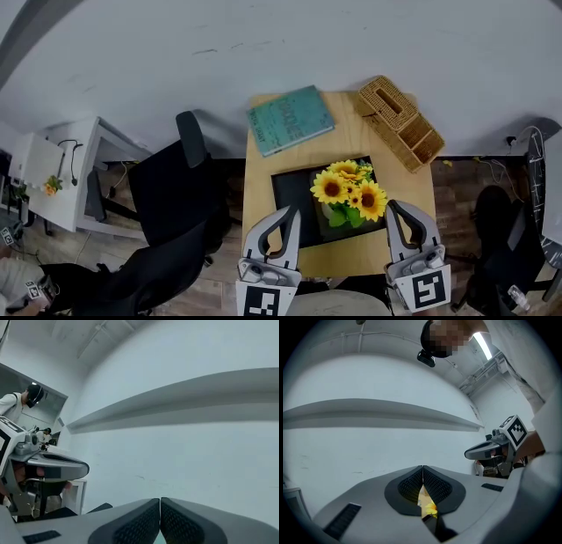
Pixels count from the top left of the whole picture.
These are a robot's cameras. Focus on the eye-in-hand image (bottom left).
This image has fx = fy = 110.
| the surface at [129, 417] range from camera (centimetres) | 94.8 |
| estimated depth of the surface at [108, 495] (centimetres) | 84.2 |
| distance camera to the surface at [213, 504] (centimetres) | 35.0 |
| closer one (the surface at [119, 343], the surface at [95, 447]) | surface at [95, 447] |
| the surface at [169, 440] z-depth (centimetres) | 60.6 |
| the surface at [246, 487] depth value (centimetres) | 28.2 |
